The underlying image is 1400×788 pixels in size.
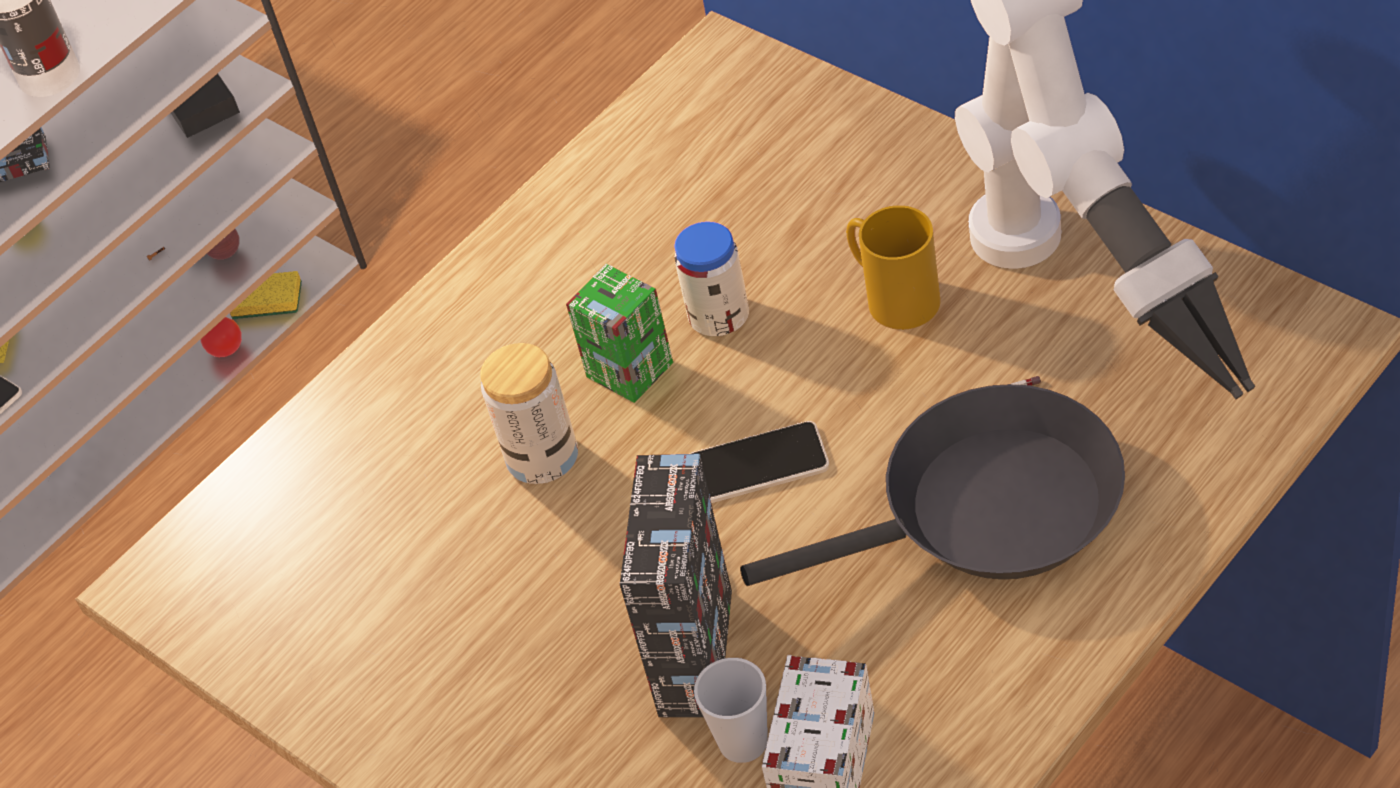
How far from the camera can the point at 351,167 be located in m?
4.27

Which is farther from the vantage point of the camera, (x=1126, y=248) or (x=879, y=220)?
(x=879, y=220)

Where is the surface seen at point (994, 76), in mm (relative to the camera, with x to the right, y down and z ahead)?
(300, -323, 2532)

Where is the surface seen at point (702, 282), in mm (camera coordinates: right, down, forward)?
(3, -120, 2668)

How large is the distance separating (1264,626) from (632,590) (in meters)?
1.24

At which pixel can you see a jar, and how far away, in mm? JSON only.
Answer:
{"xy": [528, 413], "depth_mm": 2550}

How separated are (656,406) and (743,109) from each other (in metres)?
0.46

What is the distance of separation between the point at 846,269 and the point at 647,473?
0.53 m

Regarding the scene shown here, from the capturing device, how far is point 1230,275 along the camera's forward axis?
2690 mm

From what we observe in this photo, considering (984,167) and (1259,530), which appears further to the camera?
(1259,530)

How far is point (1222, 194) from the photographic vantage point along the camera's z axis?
2.67 metres

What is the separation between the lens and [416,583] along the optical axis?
8.476 feet

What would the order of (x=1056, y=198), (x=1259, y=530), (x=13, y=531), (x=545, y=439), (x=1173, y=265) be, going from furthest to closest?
(x=13, y=531) > (x=1259, y=530) > (x=1056, y=198) > (x=545, y=439) > (x=1173, y=265)

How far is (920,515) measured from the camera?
2.54 meters

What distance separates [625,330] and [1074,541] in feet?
1.70

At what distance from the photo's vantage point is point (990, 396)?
2.58 meters

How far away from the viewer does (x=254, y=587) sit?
2.61m

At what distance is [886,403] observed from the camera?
264.6 cm
